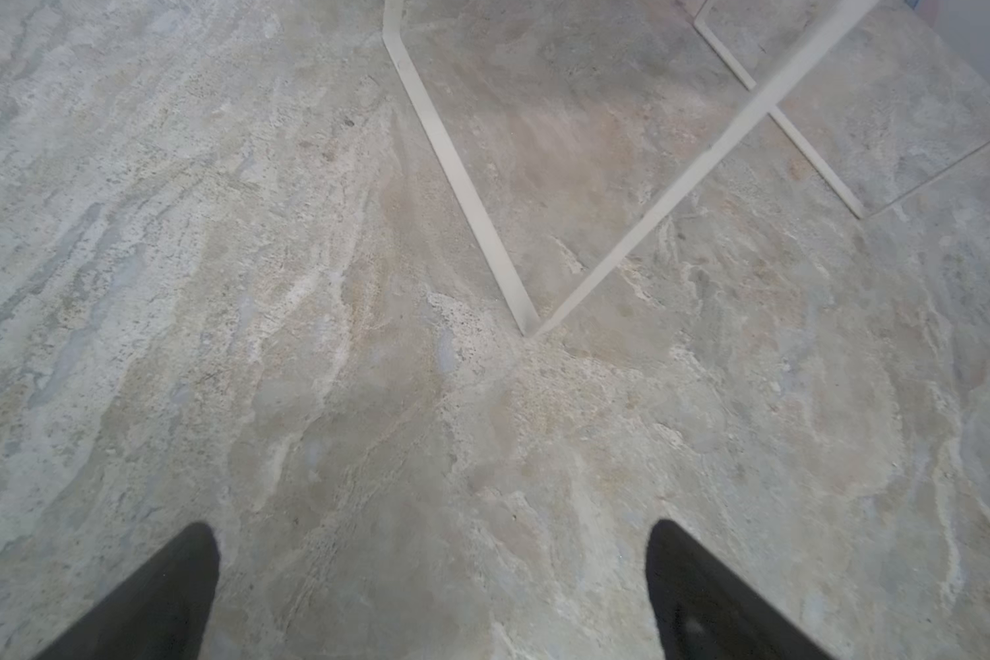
the frame leg near 818,34 forward distance from tips along the gripper's pointing direction:
3.4 cm
the frame leg near 818,34 offset from gripper (L/R):
Right by 7.5 cm
Image vertical correction to aim the jaws at the frame leg near 818,34:
Up
